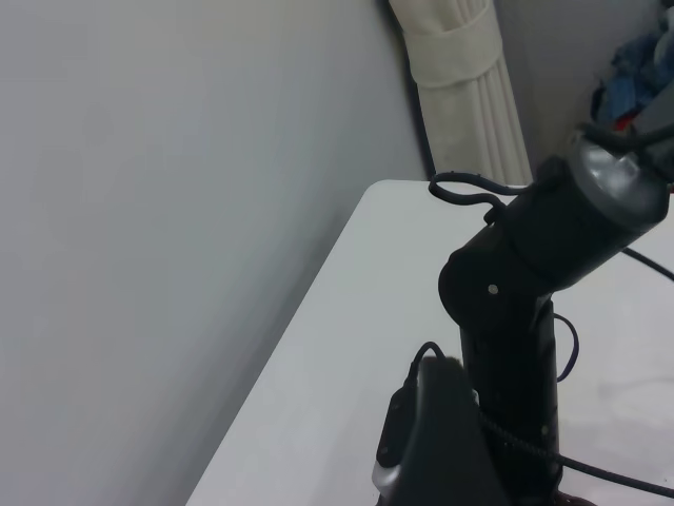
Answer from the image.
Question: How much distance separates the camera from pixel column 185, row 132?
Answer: around 82.4 cm

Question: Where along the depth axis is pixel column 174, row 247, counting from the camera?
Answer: around 82.8 cm

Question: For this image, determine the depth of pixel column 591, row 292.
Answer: around 70.6 cm

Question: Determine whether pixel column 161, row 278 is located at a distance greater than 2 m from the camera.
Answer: no

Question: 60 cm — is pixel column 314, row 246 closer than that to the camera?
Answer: no

